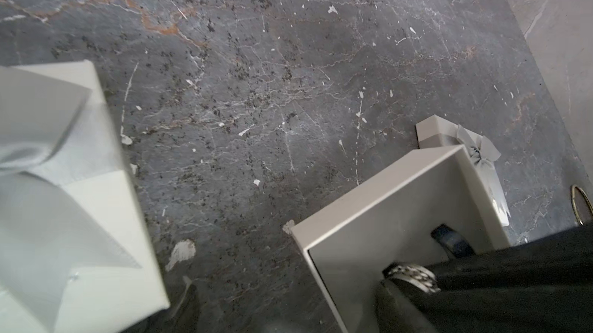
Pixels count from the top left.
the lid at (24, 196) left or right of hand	Left
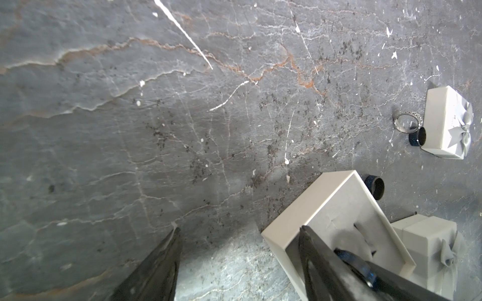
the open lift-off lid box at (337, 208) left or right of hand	Right
